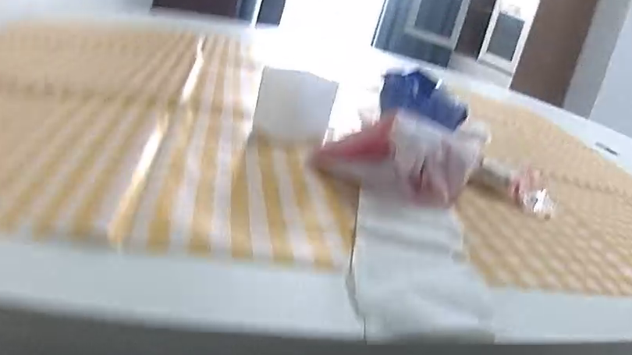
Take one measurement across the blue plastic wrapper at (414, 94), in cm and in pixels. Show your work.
Actual size ≈ 9.6 cm
Edge pixels: (382, 86), (468, 108)
Size in the image = √((468 − 382)² + (108 − 86)²) = 89 px
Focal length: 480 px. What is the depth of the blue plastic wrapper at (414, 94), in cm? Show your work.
Distance = focal length × actual size / size in the image = 480 × 9.6 / 89 = 51.8 cm
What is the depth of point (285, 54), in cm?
77.8
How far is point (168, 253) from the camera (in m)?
0.199
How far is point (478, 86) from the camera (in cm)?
116.5
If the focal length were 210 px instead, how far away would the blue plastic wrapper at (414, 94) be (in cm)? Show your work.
Distance = focal length × actual size / size in the image = 210 × 9.6 / 89 = 22.7 cm
